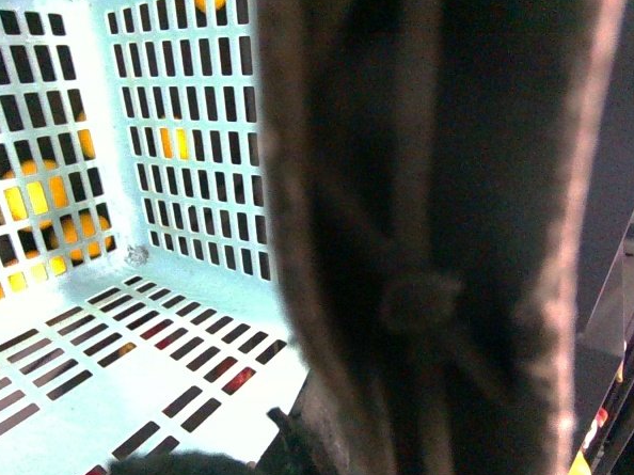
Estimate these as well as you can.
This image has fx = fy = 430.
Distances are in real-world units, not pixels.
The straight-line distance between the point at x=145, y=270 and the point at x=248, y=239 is 9.2 centimeters.
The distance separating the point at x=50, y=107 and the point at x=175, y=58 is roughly 8.8 centimeters.
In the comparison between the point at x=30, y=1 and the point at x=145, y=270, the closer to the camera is the point at x=30, y=1.
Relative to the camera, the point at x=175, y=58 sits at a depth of 27.0 centimeters.
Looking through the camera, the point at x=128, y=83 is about 29.4 centimeters away.
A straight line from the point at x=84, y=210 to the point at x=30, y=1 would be 13.5 centimeters long.
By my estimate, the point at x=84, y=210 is 30.7 centimeters from the camera.
